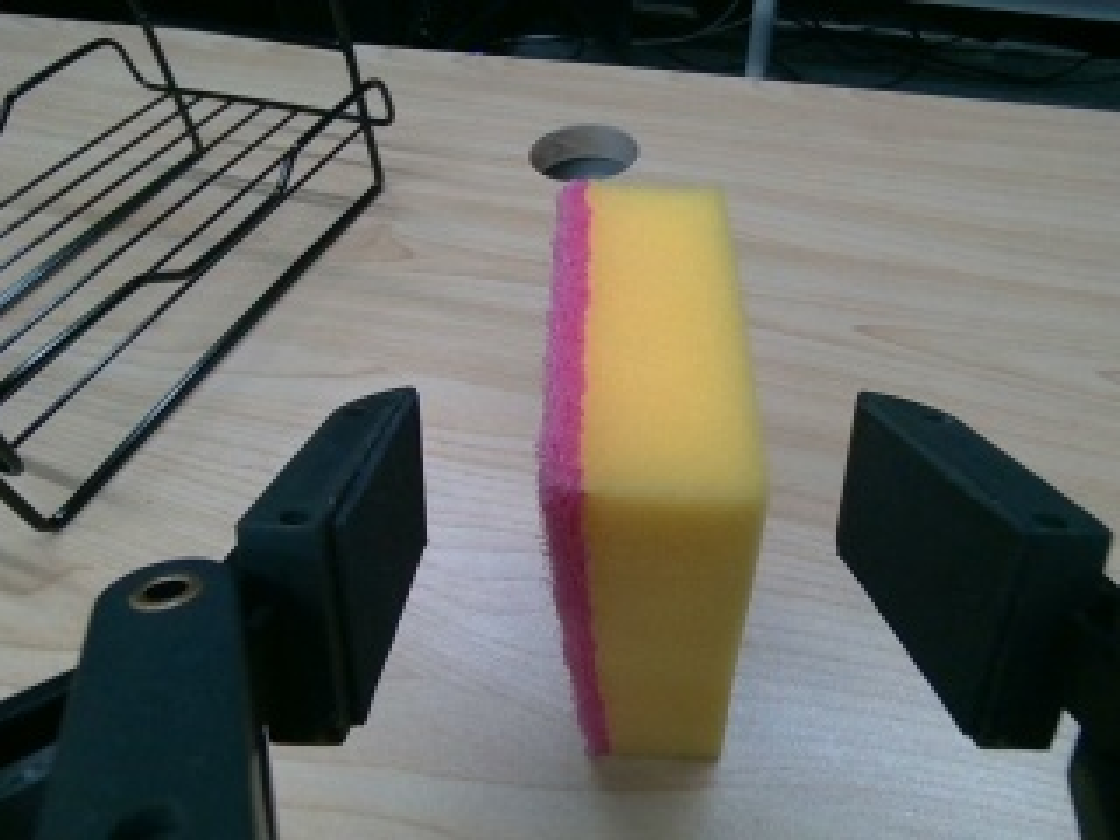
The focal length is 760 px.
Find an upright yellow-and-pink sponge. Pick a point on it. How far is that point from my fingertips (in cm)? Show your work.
Where the fingertips would meet: pixel (632, 464), depth ≈ 11.2 cm
Upright yellow-and-pink sponge: pixel (656, 456), depth ≈ 9.7 cm
Forward = object depth - fingertip depth = 9.7 - 11.2 = -1.5 cm
Right of the fingertips ≈ 0.2 cm
Down from the fingertips ≈ -0.2 cm
Distance = sqrt(forward^2 + right^2 + down^2) = sqrt((-1.5)^2 + 0.2^2 + (-0.2)^2) = 1.5 cm
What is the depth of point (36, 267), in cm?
32.1
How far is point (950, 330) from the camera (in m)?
0.260
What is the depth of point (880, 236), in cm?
29.6
